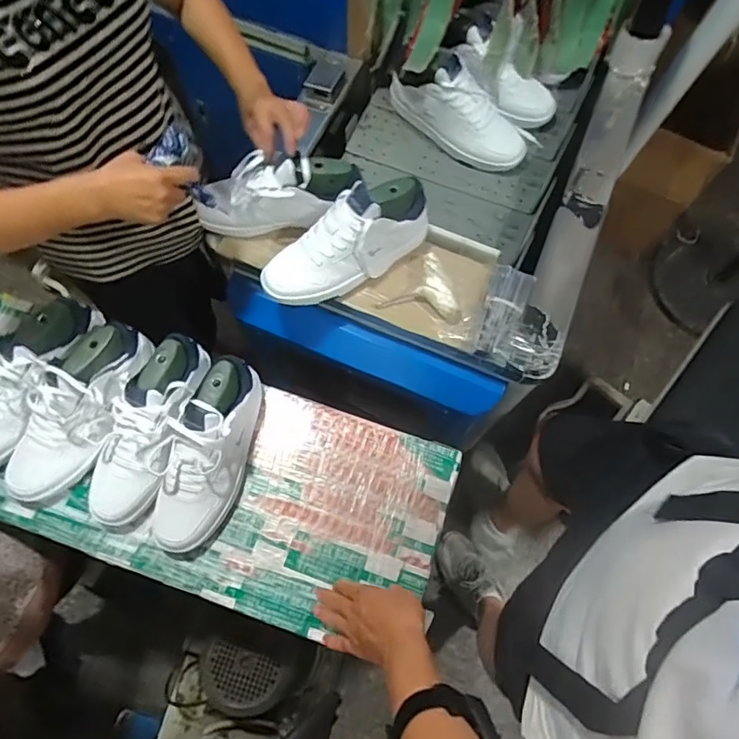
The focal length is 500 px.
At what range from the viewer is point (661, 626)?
1.263 ft

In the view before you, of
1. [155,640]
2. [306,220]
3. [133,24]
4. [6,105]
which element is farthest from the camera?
[155,640]

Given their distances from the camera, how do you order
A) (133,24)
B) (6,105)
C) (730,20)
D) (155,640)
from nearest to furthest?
(6,105) → (133,24) → (730,20) → (155,640)

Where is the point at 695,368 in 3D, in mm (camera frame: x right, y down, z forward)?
(635, -2, 981)

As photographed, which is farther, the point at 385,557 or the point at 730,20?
the point at 730,20

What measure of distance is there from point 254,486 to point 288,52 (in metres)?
0.87

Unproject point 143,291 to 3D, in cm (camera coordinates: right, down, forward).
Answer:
(-48.9, -16.8, 108.5)

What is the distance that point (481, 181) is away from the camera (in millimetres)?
947

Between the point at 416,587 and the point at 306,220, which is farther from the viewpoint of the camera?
the point at 306,220

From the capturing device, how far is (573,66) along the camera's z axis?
3.267ft

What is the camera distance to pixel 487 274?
80.0cm

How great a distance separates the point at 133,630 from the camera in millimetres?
1299

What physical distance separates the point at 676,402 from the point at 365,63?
0.92 m

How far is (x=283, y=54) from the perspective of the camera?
1039 millimetres

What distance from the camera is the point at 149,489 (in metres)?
0.73

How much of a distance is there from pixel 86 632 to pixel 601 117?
164.2 centimetres

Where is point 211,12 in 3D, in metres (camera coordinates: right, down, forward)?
(-0.234, -0.529, 0.744)

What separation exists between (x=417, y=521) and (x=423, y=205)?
0.47 metres

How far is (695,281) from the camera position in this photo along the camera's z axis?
1.75m

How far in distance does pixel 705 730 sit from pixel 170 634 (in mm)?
1360

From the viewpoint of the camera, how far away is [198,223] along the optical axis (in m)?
0.80

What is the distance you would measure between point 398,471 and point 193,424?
307 mm

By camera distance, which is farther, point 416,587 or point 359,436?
point 359,436
